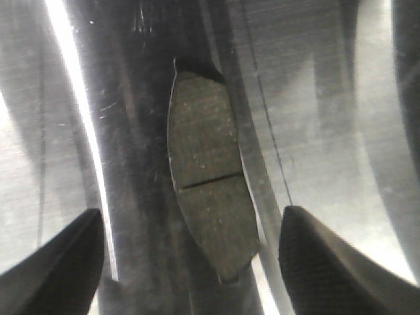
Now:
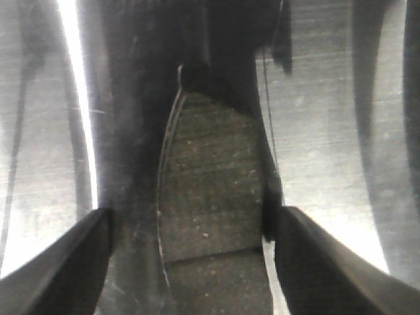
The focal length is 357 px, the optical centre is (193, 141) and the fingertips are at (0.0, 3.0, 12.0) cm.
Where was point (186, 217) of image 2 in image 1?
[188, 155]
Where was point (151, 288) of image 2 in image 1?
[170, 216]
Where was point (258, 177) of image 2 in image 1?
[233, 124]
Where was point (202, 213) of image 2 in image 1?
[198, 151]
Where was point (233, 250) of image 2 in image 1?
[222, 176]
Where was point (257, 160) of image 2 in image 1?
[231, 112]
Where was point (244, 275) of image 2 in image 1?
[232, 193]
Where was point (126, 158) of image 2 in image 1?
[144, 123]
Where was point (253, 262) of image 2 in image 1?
[238, 183]
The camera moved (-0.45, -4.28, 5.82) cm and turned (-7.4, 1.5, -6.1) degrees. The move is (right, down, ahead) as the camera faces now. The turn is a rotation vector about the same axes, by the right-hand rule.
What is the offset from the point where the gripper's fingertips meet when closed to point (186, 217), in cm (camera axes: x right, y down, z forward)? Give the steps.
Match in image 1: (188, 155)
Lens distortion: small
Corrected for the turn = (188, 155) rotated by (7.4, -1.5, 6.1) degrees = (180, 108)
Shift in y = 108 - 217 = -109 px
Pixels from centre = 108 - 141 = -33 px
Depth = (focal length * move down - pixels from centre * move ahead) / shift = (357 * (-4.28) - (-33) * 5.82) / (-109) = (-1527.96 - (-192.06)) / (-109) = -1335.9 / (-109) = 12.3 cm
Right of the camera = (x - centre x) * depth / focal length = (186 - 193) * 12.3 / 357 = -0.2 cm
Down from the camera = (y - centre y) * depth / focal length = (217 - 141) * 12.3 / 357 = 2.6 cm
Offset = (right, down, depth) - fingertips = (-0.2, 2.6, 12.3) - (0.0, 3.0, 12.0) = (-0.2, -0.4, 0.3) cm
Between the fingers? yes
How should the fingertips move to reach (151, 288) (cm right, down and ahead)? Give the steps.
Match in image 1: (170, 216)
Lens distortion: small
Corrected for the turn = (170, 216) rotated by (7.4, -1.5, 6.1) degrees = (156, 166)
Shift in y = 166 - 288 = -122 px
Pixels from centre = 166 - 141 = 25 px
Depth = (focal length * move down - pixels from centre * move ahead) / shift = (357 * (-4.28) - 25 * 5.82) / (-122) = (-1527.96 - 145.5) / (-122) = -1673.46 / (-122) = 13.7 cm
Right of the camera = (x - centre x) * depth / focal length = (151 - 193) * 13.7 / 357 = -1.6 cm
Down from the camera = (y - centre y) * depth / focal length = (288 - 141) * 13.7 / 357 = 5.6 cm
Offset = (right, down, depth) - fingertips = (-1.6, 5.6, 13.7) - (0.0, 3.0, 12.0) = (-1.6, 2.6, 1.7) cm
Between the fingers? no
